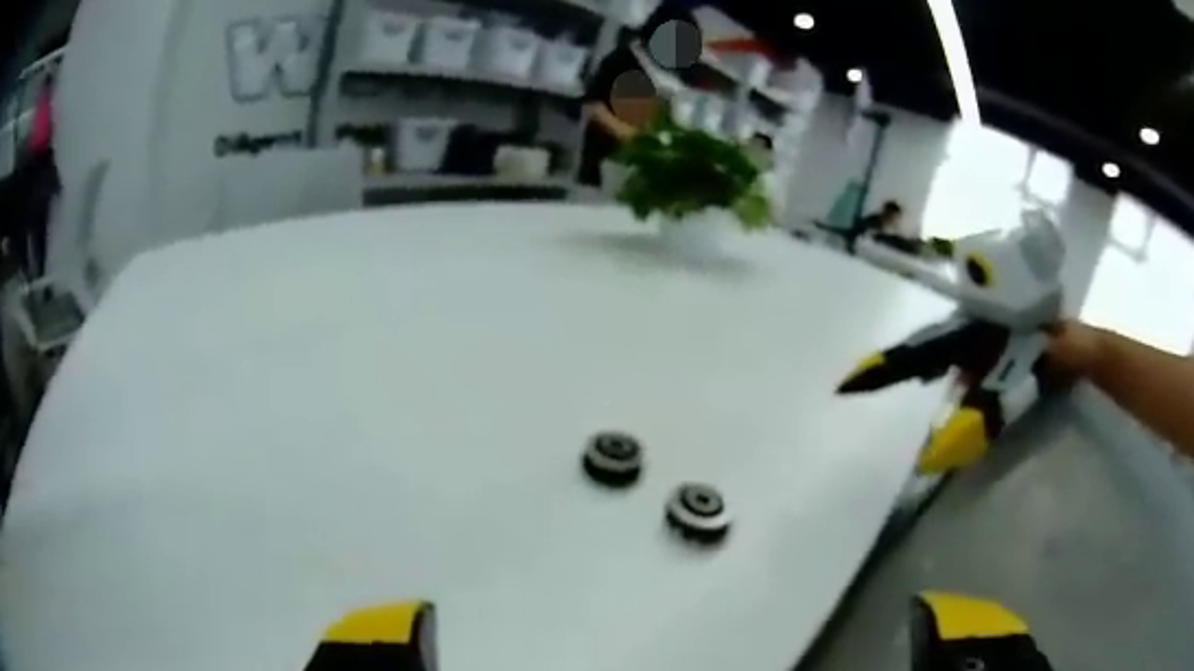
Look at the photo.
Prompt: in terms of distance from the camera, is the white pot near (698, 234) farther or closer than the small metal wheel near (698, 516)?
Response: farther

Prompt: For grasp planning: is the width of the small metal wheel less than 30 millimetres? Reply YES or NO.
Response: NO

